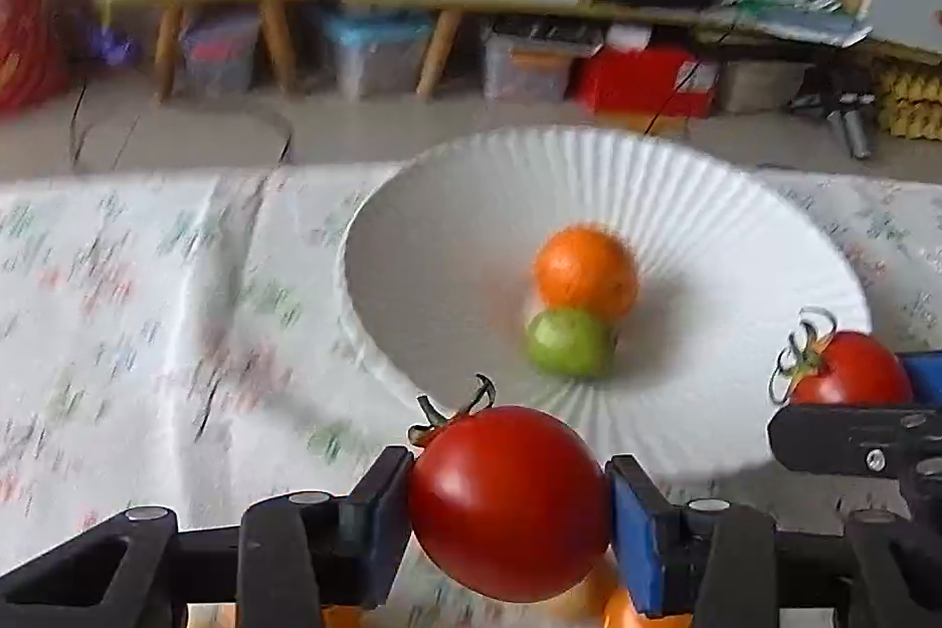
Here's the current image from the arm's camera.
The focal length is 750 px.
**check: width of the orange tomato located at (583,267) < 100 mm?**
Yes.

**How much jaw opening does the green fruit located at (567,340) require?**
33 mm.

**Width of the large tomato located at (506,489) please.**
39 mm.

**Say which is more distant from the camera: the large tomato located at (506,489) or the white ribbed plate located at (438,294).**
The white ribbed plate.

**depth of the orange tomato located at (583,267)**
291 mm.

